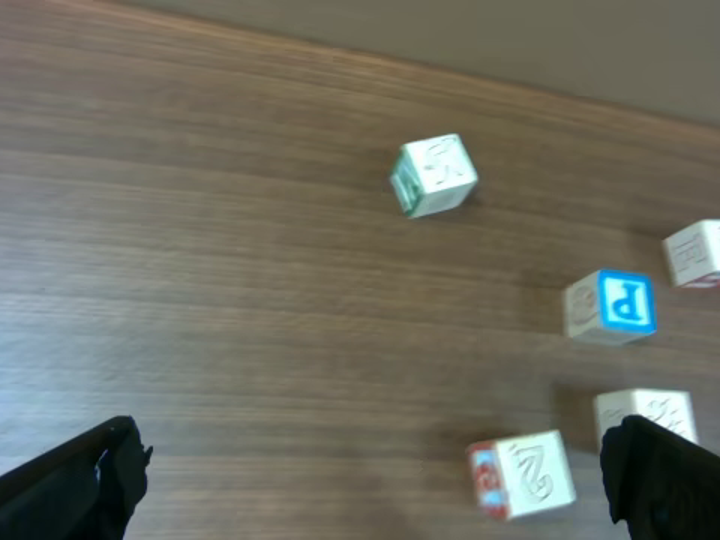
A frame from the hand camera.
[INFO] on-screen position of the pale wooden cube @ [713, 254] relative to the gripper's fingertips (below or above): above
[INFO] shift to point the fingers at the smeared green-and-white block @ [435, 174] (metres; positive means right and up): [0.027, 0.009]
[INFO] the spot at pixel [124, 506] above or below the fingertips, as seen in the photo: below
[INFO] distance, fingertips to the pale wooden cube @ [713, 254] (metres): 0.247
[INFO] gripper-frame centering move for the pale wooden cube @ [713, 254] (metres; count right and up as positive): [0.179, -0.034]
